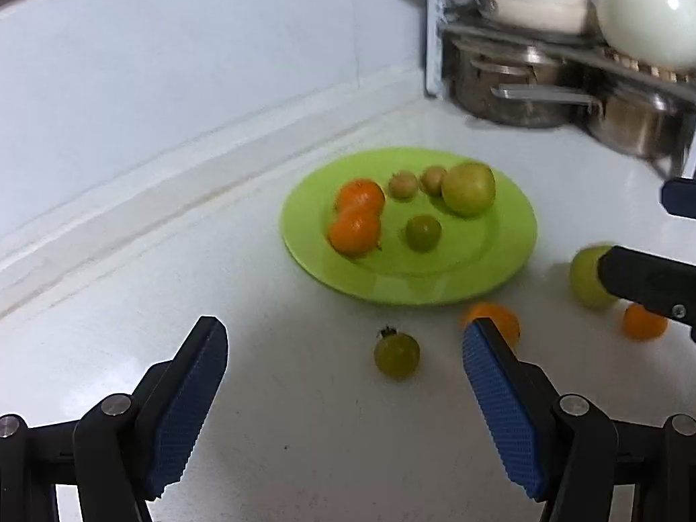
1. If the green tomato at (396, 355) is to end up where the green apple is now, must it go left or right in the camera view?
Right.
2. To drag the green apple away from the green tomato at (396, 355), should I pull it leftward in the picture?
No.
